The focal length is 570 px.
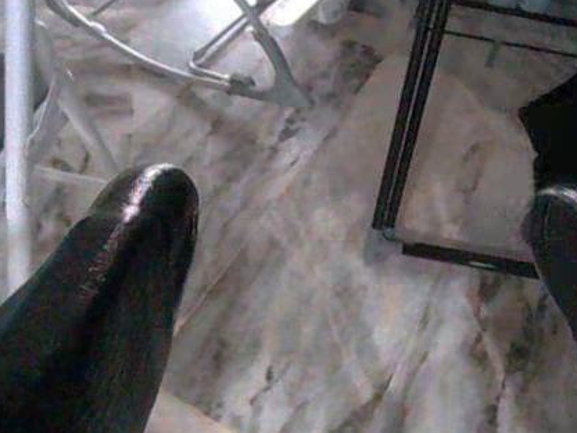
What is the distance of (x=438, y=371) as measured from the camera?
78.7 cm

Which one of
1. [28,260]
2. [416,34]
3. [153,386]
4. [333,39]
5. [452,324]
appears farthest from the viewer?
[333,39]

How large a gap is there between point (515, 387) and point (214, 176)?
56.5cm

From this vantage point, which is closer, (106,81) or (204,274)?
(204,274)

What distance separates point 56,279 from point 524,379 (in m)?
0.835

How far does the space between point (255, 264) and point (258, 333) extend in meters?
0.110

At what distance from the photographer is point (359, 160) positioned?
3.282 feet

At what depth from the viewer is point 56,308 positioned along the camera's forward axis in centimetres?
6.4

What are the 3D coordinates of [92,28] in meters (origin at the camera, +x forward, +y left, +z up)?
(1.113, 0.386, 0.371)

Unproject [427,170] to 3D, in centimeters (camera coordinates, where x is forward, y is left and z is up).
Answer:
(99.4, -25.1, 8.3)

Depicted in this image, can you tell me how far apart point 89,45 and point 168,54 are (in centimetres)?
15.8

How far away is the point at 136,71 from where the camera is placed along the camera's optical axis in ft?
3.601

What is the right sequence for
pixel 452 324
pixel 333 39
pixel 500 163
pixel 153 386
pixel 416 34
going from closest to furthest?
pixel 153 386
pixel 416 34
pixel 452 324
pixel 500 163
pixel 333 39

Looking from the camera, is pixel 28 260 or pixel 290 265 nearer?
pixel 28 260

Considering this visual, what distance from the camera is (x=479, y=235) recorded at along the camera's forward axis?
3.022ft

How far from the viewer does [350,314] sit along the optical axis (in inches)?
32.64

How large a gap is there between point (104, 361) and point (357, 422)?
2.398ft

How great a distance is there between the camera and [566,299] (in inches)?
3.59

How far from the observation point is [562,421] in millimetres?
757

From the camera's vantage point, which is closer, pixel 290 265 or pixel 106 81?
pixel 290 265

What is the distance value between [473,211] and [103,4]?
86.8 centimetres

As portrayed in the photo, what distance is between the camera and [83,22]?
111.3cm

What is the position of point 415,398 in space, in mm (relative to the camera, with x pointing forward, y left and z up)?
(765, -171, -245)
